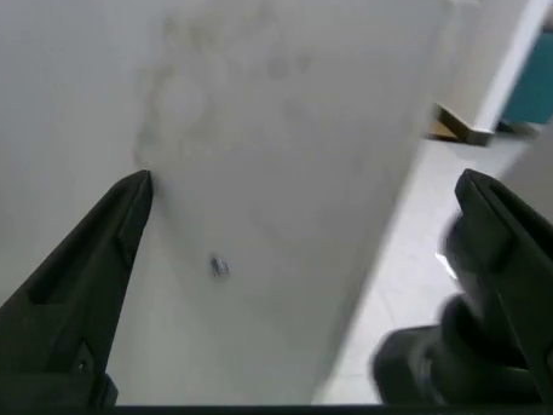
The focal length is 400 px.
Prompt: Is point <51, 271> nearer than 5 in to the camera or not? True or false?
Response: True

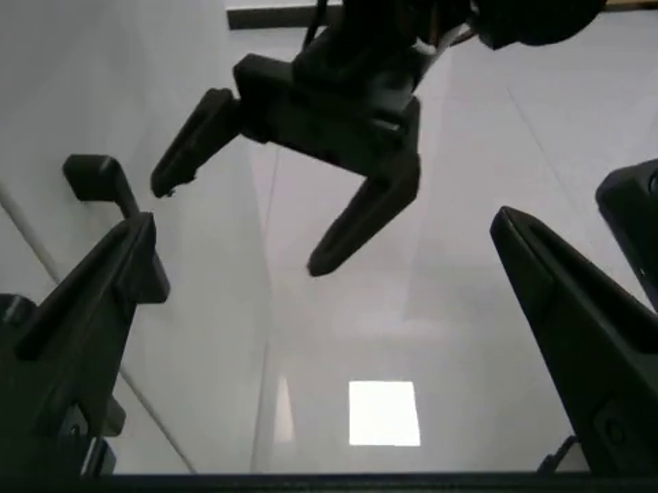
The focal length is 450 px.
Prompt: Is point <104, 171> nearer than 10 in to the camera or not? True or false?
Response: True

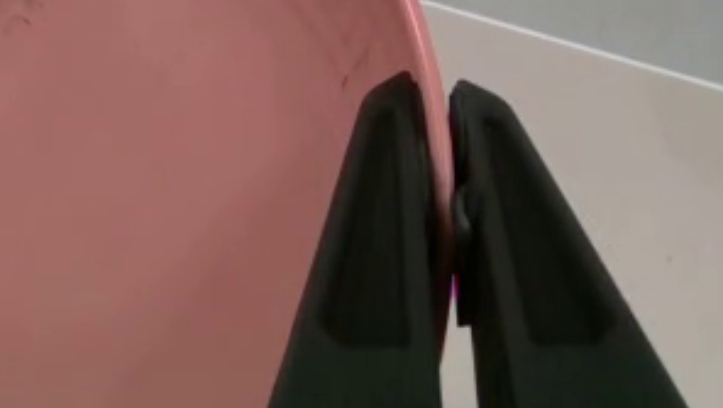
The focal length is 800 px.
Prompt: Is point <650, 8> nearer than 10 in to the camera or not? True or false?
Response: False

